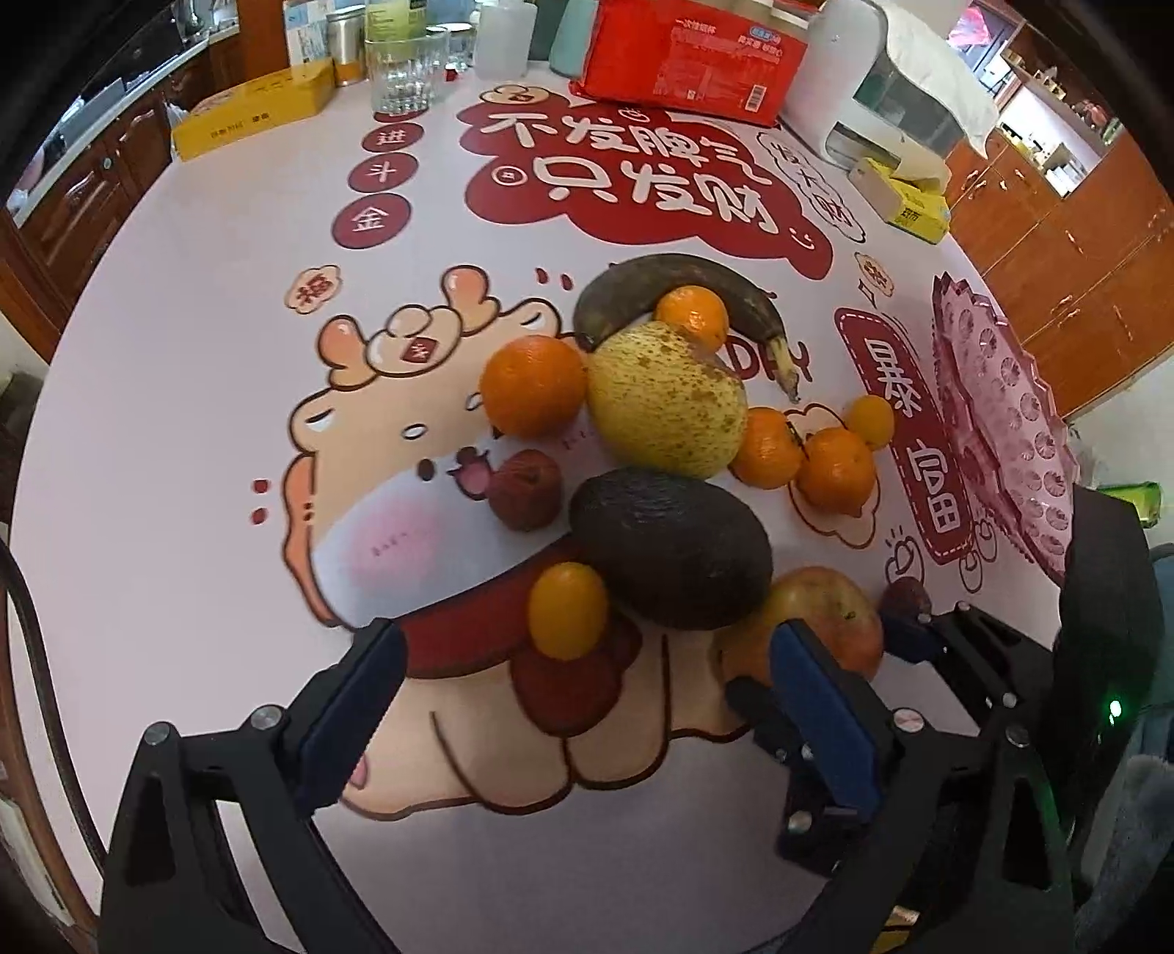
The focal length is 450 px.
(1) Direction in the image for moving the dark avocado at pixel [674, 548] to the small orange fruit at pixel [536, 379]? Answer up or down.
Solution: Up.
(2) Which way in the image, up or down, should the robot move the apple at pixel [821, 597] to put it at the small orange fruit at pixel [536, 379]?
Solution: Up.
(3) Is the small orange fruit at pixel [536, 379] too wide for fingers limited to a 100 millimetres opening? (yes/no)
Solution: No.
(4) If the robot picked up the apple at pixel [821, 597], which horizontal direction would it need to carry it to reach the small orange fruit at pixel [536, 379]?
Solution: Left.
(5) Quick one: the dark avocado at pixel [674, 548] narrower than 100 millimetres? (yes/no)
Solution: Yes.
